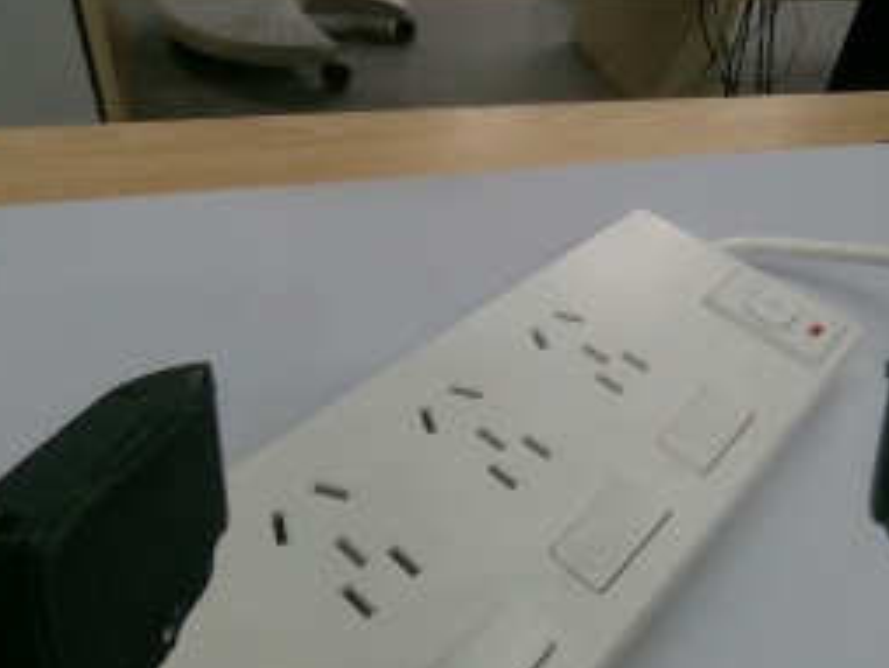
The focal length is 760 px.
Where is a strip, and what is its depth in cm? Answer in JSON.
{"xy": [516, 494], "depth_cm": 17.1}
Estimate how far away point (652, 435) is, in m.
0.190
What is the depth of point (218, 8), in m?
1.587
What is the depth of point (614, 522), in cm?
16.9
